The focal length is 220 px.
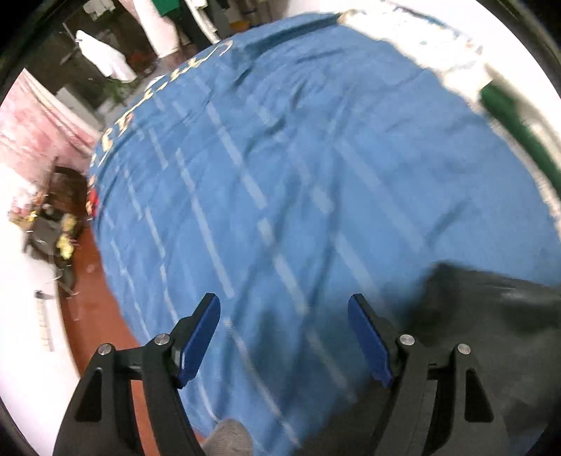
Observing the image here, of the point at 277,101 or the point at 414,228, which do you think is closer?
the point at 414,228

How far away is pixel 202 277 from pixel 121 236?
154mm

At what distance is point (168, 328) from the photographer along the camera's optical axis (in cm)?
17.4

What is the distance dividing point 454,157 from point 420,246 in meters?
0.131

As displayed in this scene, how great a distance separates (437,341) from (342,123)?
244mm

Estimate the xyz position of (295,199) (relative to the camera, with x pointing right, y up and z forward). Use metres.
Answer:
(0.012, 0.034, 0.194)

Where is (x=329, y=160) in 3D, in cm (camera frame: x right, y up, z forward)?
(4.8, 7.7, 20.2)

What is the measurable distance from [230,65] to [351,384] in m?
0.513

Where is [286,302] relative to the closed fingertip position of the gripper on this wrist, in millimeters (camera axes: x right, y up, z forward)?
(3, -17, 34)

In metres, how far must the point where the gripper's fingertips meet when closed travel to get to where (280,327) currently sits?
0.045

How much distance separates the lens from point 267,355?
0.502 ft

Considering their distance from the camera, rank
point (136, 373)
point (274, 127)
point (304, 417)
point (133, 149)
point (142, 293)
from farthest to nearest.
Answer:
point (133, 149)
point (274, 127)
point (142, 293)
point (304, 417)
point (136, 373)

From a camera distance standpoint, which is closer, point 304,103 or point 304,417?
point 304,417

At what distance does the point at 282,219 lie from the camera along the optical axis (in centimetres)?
19.0

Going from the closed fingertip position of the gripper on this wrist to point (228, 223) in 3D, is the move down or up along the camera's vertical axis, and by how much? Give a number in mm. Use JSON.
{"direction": "up", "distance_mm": 48}

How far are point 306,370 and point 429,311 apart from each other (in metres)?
0.111

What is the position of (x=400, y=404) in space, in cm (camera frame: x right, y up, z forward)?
(3.3, -4.7, 3.9)

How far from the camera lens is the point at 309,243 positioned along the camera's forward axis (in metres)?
0.178

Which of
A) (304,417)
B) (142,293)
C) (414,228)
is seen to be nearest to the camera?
(304,417)

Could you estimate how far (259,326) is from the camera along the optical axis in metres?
0.161

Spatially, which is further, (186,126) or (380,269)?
(186,126)

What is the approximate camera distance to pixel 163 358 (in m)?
0.060

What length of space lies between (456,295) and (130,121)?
60.2cm

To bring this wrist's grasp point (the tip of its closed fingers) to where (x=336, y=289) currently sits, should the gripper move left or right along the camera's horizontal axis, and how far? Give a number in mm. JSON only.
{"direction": "right", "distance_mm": 43}

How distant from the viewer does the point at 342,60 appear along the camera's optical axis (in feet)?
0.890

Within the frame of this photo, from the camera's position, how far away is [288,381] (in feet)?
0.466

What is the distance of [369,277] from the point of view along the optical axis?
16.0 cm
